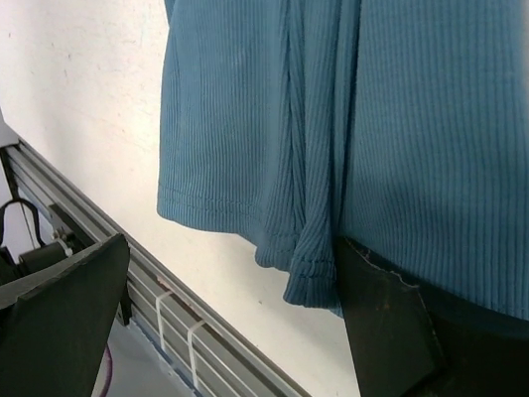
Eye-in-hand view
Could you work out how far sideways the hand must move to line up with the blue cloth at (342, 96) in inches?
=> Right by 1.4 in
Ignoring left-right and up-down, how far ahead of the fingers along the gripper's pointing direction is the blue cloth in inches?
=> About 0.7 in
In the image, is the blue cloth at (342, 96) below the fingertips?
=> No
